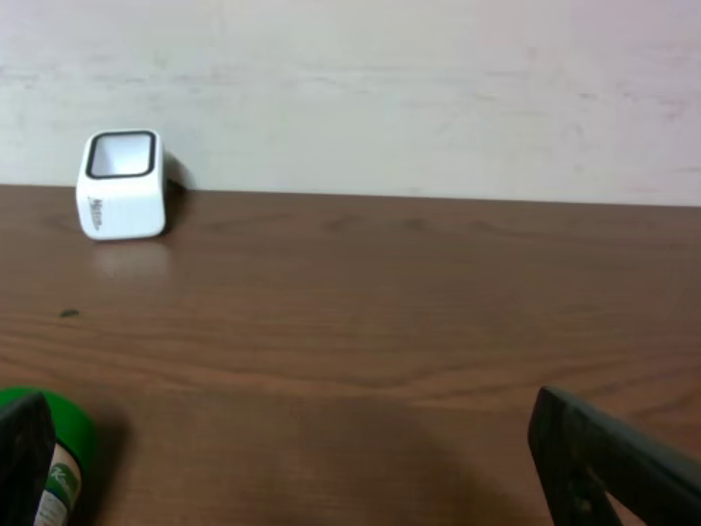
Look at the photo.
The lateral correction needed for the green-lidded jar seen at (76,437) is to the left.
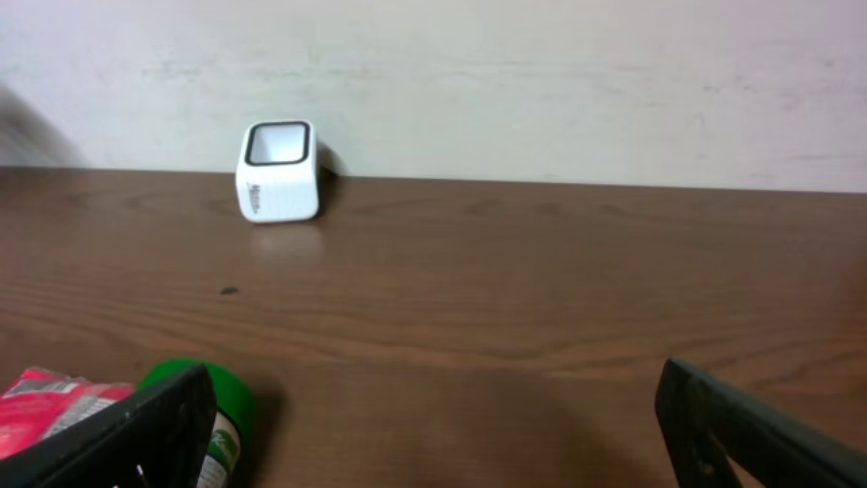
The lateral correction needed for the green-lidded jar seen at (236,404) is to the left.
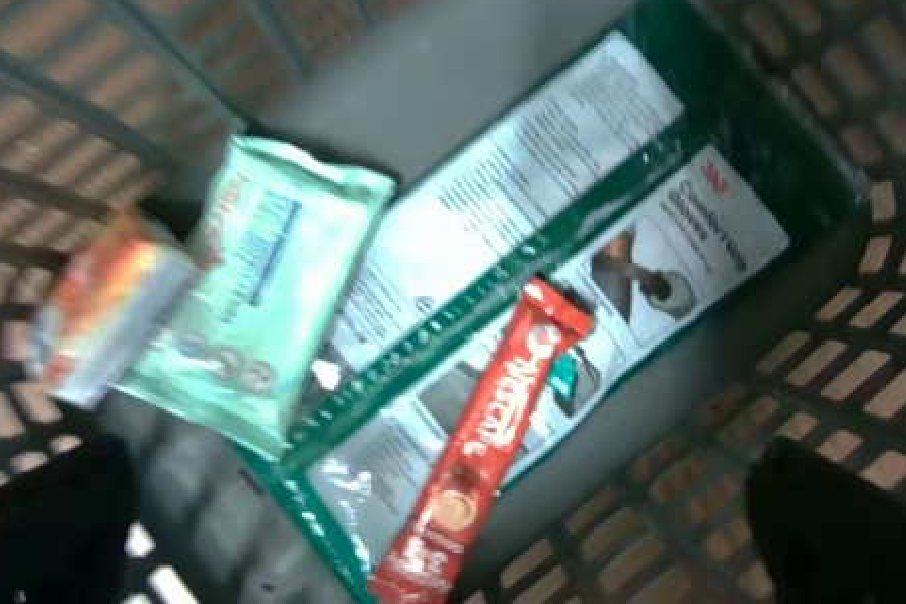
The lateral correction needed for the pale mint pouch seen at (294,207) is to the left.
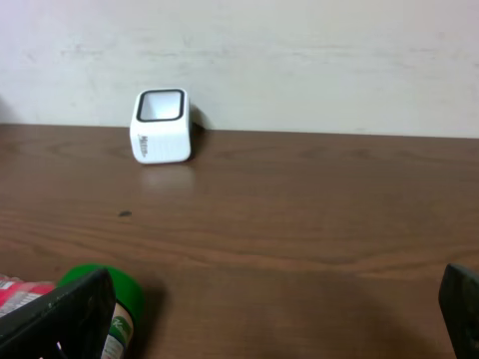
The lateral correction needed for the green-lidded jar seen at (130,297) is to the left.
